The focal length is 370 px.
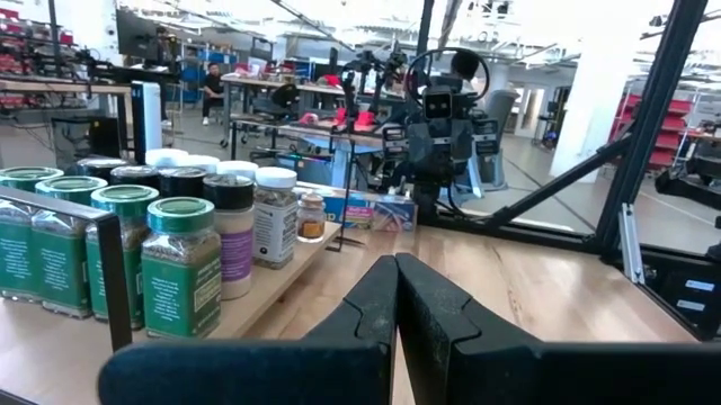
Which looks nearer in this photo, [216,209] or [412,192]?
[216,209]

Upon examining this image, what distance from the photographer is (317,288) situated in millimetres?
452

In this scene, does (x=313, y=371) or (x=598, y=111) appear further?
(x=598, y=111)

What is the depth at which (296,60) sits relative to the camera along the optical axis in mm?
3639

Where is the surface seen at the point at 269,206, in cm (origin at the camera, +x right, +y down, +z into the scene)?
(-10.1, 0.1, 39.7)

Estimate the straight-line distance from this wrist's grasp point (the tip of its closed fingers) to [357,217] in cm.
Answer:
58.3

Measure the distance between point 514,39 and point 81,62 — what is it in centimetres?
379.9

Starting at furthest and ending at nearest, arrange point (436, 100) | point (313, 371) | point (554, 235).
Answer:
point (554, 235) > point (436, 100) > point (313, 371)

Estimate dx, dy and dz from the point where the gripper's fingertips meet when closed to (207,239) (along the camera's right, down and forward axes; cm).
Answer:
(-12.9, 0.7, 16.8)

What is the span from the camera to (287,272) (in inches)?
16.03

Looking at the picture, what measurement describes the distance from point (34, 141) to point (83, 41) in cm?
98.8

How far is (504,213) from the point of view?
27.39 inches

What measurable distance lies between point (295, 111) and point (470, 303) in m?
3.352

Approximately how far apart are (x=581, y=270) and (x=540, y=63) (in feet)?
11.274

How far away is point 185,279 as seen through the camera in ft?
0.867

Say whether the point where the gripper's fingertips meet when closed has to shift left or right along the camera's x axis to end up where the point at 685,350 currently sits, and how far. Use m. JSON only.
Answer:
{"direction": "right", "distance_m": 0.020}

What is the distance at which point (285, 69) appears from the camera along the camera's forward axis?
3661 mm

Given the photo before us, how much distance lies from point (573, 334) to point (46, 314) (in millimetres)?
518

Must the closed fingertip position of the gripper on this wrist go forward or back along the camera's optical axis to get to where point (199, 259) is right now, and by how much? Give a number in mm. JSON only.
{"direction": "forward", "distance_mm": 160}

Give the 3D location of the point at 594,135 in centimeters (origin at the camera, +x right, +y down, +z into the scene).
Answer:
(213.4, -64.5, 333.9)

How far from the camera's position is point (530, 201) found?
0.678 m

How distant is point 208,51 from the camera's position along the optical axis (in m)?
3.727

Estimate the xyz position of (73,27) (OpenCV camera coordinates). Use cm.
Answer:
(-254.9, -156.8, 317.7)

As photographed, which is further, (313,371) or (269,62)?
(269,62)

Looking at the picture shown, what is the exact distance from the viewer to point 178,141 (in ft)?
10.998

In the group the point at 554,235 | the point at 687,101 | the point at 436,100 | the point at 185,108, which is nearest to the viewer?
the point at 436,100

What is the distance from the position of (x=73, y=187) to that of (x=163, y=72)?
149.88 inches
